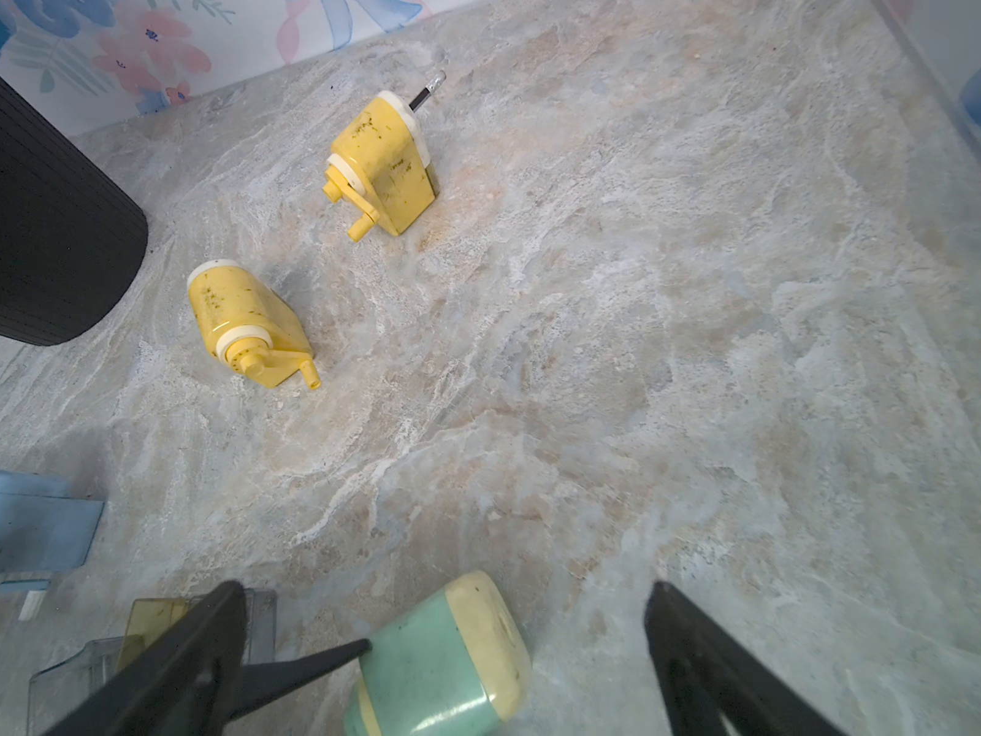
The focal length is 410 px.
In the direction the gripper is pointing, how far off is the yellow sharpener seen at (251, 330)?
19.7 cm
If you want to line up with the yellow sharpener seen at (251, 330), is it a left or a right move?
left
